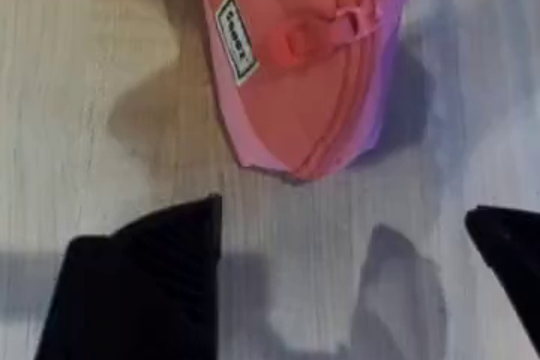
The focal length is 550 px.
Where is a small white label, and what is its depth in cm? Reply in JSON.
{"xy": [236, 41], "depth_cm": 24.6}
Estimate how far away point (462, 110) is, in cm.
30.5
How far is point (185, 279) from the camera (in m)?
0.149
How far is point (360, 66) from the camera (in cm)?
20.2
